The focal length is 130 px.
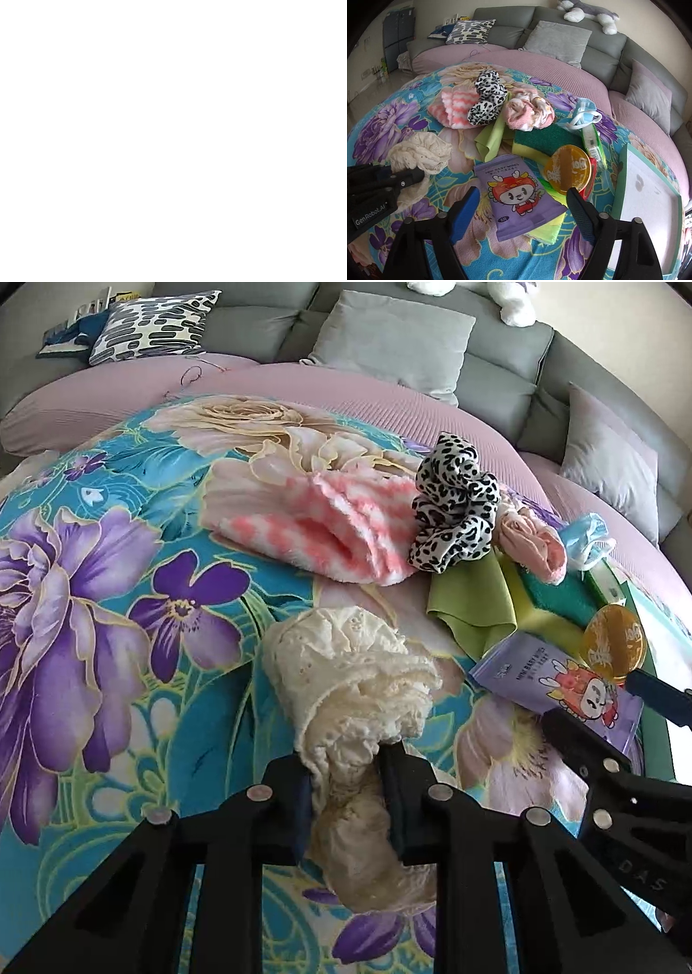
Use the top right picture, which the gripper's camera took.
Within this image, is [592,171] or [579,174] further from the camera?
[592,171]

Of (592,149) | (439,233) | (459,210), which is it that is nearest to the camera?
(439,233)

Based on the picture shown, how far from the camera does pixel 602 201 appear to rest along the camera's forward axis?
15.9 cm

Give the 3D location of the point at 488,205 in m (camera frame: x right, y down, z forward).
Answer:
(-0.038, 0.060, 0.139)

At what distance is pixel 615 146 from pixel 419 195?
353 millimetres

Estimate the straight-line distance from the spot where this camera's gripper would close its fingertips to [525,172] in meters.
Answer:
0.020

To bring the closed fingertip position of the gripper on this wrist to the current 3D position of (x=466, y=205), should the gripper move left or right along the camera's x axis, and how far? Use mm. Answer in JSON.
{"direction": "left", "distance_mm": 41}

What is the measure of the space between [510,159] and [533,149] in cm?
3.2

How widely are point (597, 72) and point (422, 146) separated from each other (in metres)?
0.987

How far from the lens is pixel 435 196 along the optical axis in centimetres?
12.8

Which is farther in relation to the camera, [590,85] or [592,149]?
[590,85]

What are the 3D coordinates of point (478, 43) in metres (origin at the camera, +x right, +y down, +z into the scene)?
(-0.349, -0.873, 0.759)

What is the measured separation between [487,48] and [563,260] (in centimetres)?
107.9

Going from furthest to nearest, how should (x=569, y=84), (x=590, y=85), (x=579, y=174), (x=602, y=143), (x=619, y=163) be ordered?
(x=590, y=85) → (x=569, y=84) → (x=602, y=143) → (x=619, y=163) → (x=579, y=174)

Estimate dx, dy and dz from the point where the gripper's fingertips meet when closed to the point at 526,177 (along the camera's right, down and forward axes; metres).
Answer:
(0.004, -0.010, 0.005)

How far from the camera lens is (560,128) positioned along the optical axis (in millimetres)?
188

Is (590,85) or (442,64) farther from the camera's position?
(442,64)

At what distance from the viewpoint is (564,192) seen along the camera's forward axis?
0.126 metres

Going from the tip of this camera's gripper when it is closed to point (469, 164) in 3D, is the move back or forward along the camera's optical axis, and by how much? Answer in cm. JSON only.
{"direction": "forward", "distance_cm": 3.7}

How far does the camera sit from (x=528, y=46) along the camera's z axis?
25.42 inches

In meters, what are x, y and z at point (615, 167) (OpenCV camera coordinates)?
(0.174, 0.029, 0.201)

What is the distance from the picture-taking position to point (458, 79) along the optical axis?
11.24 inches

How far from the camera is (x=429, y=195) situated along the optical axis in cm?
12.6

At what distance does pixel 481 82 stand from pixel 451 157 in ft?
0.357

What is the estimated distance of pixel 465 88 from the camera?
26.3 centimetres

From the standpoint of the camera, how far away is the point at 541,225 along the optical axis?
0.095 metres

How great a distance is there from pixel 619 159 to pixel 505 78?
341mm
